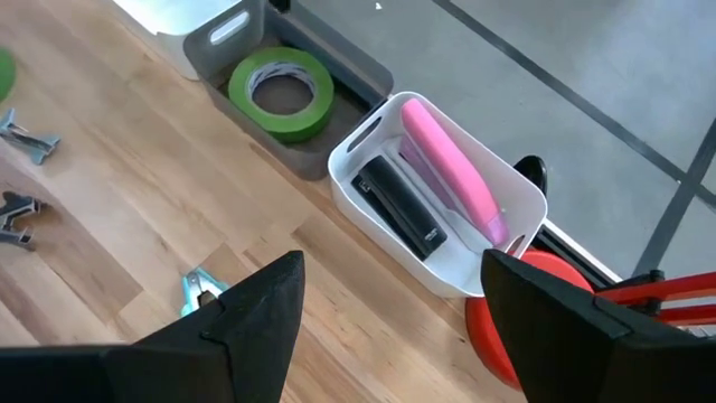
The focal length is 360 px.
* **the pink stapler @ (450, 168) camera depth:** 0.366 meters.
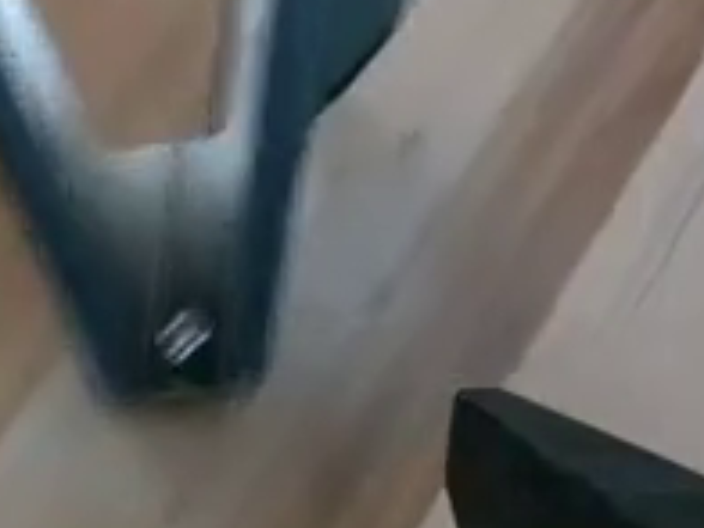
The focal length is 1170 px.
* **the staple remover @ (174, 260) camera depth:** 0.125 meters.
